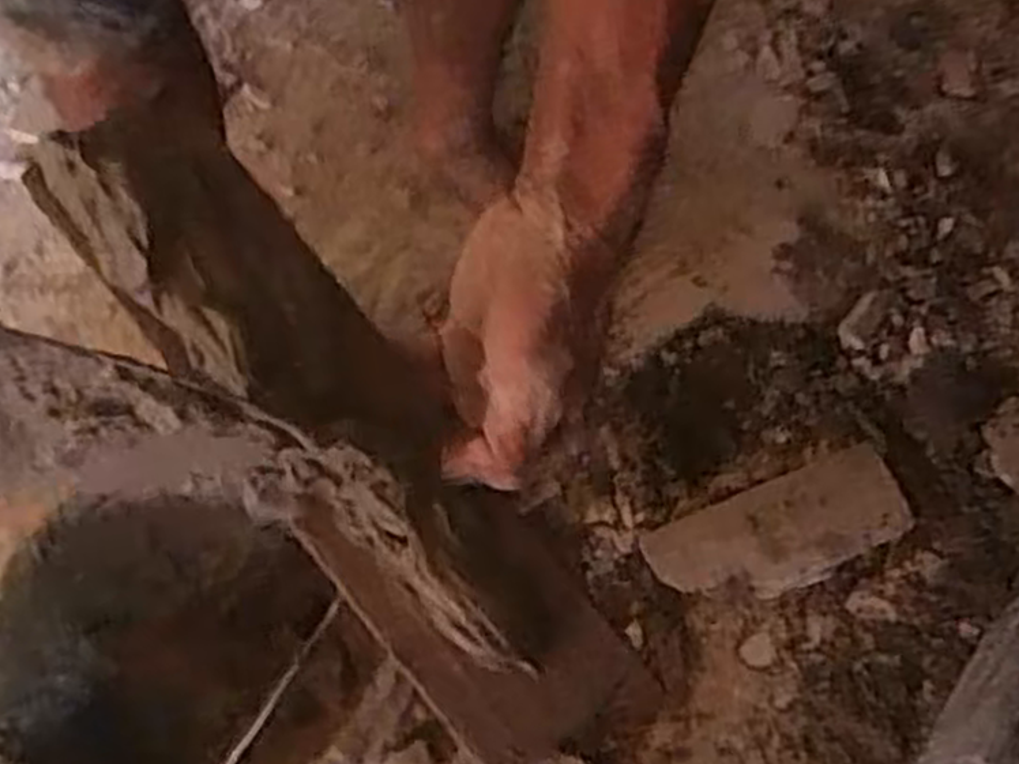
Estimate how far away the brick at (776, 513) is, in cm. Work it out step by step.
Endpoints: (662, 584), (896, 479)
Real size ≈ 19.3 cm
Size in the image = √((896 - 662)² + (584 - 479)²) = 256 px
Focal length ≈ 1040 px
Distance = focal length × real size / size in the image = 1040 × 19.3 / 256 = 78.4 cm
